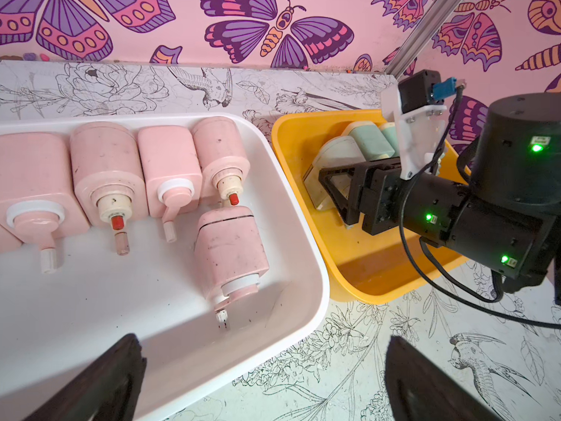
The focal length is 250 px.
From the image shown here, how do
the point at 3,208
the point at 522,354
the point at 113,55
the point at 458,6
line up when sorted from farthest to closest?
the point at 458,6, the point at 522,354, the point at 113,55, the point at 3,208

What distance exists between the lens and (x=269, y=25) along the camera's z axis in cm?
44.5

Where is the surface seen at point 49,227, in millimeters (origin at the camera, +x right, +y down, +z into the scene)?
(-190, 13, 192)

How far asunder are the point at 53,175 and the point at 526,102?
352 mm

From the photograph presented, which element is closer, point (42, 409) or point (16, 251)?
point (42, 409)

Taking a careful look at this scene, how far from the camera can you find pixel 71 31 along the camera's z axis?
1.057ft

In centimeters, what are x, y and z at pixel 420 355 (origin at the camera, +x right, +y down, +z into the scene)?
(4.4, 4.3, 8.2)

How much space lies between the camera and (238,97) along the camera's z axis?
0.420 meters

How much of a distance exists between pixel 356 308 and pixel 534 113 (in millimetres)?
247

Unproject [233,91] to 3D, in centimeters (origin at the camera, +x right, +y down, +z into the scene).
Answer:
(-8.2, -19.2, 42.2)

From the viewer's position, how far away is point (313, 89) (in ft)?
1.671

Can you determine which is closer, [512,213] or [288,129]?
[512,213]

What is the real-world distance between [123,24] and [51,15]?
8.3cm

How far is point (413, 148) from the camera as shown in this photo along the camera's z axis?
0.797ft

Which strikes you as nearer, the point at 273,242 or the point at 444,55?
the point at 273,242

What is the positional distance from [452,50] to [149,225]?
73.3cm

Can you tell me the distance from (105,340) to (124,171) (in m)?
0.144

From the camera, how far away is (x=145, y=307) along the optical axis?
23.9cm

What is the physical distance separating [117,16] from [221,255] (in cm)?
36.3

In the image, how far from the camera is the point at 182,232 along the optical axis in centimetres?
28.3

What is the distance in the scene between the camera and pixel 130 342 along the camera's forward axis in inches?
3.41

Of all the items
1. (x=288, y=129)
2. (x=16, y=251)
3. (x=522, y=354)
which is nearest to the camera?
(x=16, y=251)

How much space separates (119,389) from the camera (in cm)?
8.0
